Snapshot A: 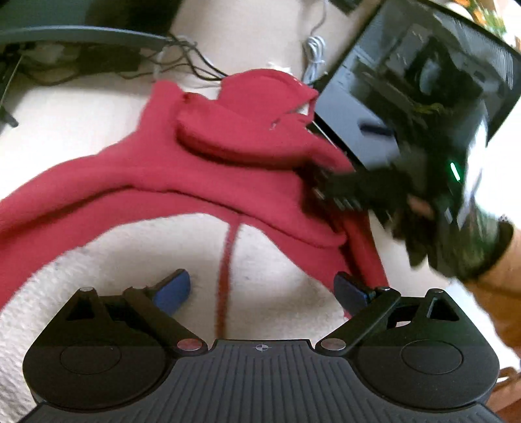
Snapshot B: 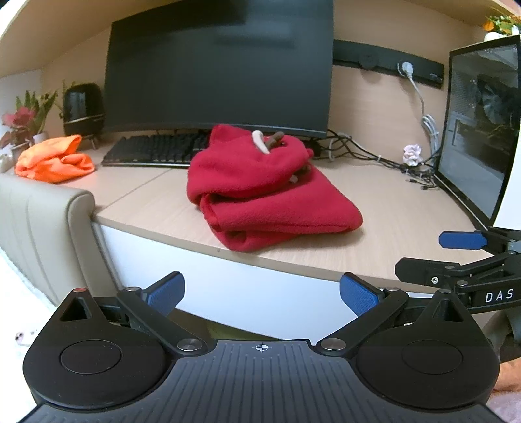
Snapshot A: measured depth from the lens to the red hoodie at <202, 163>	0.214 m.
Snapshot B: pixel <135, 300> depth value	0.081 m.
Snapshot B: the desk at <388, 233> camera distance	0.359 m.
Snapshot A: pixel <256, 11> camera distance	0.351 m.
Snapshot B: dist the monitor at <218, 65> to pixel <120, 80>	0.359 m.
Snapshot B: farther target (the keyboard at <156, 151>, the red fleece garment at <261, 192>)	The keyboard.
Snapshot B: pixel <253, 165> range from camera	0.321 m.
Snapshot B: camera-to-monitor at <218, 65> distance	0.532 m.
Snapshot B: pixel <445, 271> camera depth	0.124 m.
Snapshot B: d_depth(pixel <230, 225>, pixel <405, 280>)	0.110 m.
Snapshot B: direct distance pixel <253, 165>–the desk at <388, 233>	0.244 m.
